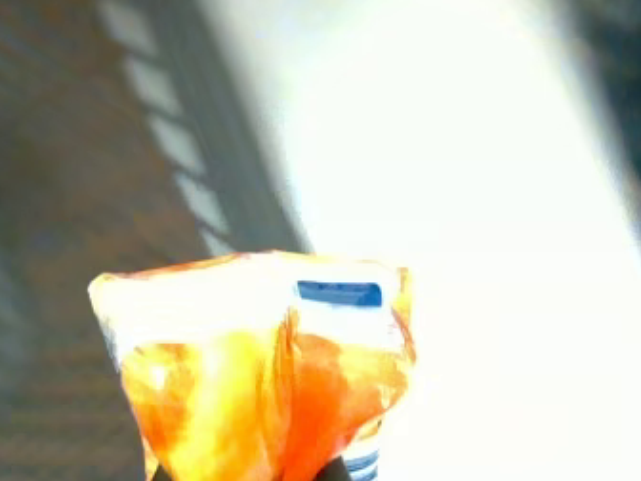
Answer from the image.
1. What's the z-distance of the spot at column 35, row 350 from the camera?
43.0cm.
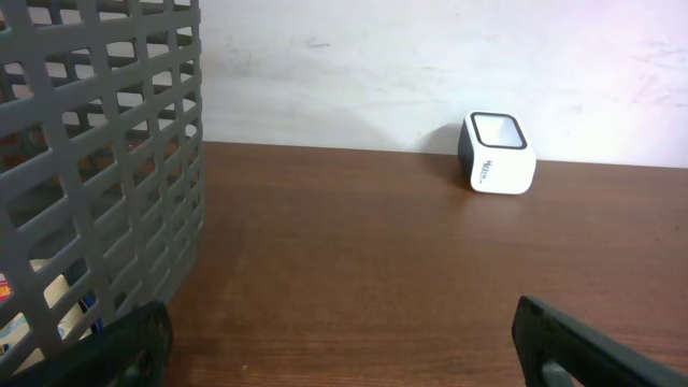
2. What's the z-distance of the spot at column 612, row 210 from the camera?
49.6cm.
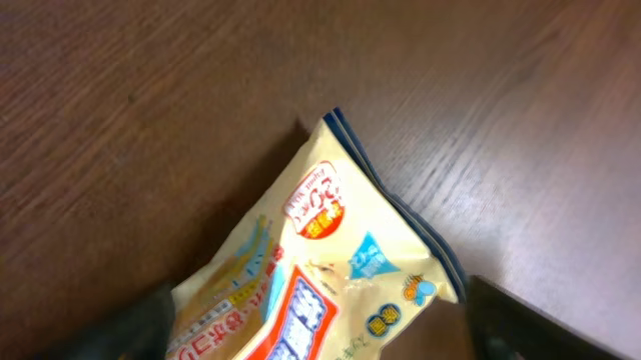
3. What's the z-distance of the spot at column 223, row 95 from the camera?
18.6cm.
